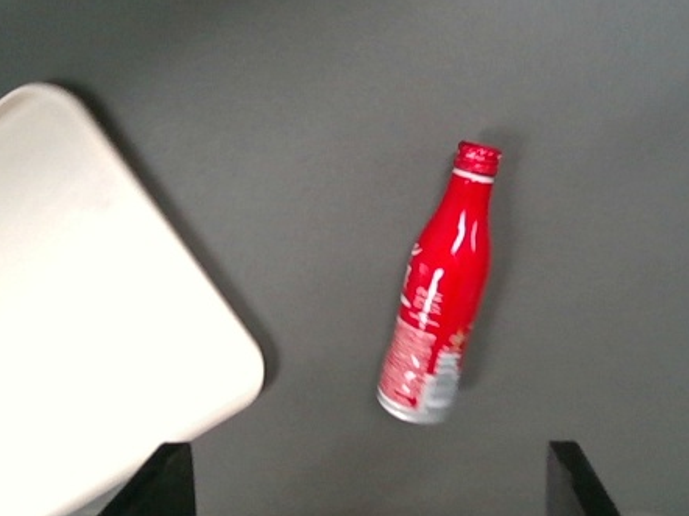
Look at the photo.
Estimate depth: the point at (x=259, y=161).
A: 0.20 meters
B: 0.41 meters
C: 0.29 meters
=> B: 0.41 meters
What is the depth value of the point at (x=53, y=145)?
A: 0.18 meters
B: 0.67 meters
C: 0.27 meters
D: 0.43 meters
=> D: 0.43 meters
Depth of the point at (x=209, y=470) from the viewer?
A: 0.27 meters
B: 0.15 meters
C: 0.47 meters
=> C: 0.47 meters
